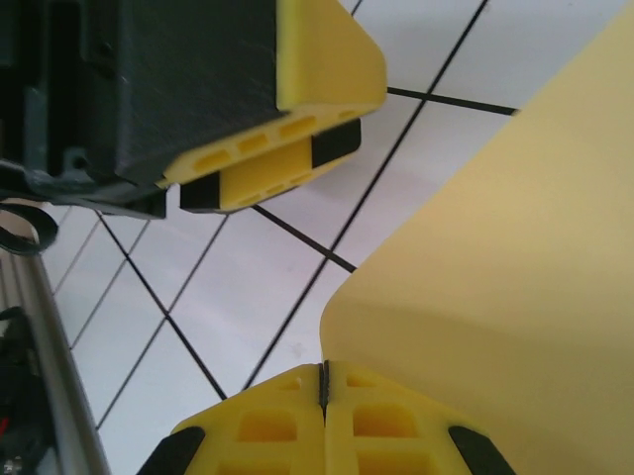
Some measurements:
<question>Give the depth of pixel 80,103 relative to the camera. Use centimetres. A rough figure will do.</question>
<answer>9 cm</answer>
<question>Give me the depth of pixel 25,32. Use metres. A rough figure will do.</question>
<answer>0.08 m</answer>
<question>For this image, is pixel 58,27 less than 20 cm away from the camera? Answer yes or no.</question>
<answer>yes</answer>
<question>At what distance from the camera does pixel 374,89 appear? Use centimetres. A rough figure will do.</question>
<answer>10 cm</answer>
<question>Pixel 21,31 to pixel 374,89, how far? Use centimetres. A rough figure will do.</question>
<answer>8 cm</answer>
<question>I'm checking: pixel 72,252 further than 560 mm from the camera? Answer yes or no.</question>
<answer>no</answer>
